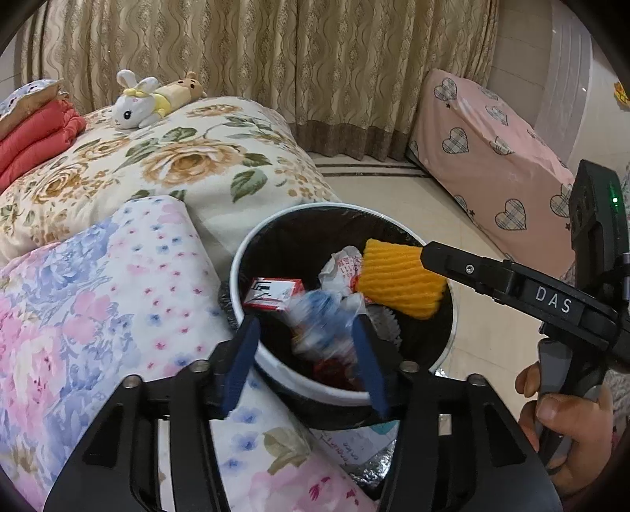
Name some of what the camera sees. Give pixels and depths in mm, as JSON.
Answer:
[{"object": "crumpled white receipt", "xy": [346, 266], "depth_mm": 267}, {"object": "sheet", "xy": [350, 445], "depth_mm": 286}, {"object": "white bin", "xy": [236, 276], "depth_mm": 180}, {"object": "blurred blue-and-white wrapper", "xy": [322, 311], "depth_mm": 168}]

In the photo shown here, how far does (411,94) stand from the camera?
1.290 meters

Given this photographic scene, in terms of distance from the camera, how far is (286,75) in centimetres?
108.2

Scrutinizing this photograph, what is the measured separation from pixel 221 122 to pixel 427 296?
54.8 centimetres

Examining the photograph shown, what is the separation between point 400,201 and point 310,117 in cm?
77.4

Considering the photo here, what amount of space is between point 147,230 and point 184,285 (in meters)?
0.114

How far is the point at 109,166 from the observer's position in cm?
35.9

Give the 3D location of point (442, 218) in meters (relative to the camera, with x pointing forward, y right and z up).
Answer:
(1.234, 0.813, 0.234)

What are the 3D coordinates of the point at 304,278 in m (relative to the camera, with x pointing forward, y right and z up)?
(0.287, 0.002, -0.023)

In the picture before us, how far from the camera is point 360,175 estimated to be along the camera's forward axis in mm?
1443

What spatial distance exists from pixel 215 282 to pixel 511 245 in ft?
4.920

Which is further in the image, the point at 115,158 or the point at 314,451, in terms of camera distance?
the point at 115,158

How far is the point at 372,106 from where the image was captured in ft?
4.360

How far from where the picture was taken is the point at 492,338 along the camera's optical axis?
71.9 centimetres

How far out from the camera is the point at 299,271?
279 mm

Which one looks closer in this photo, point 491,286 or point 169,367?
point 491,286

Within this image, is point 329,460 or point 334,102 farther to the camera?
point 334,102

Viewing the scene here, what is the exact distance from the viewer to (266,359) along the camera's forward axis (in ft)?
0.466
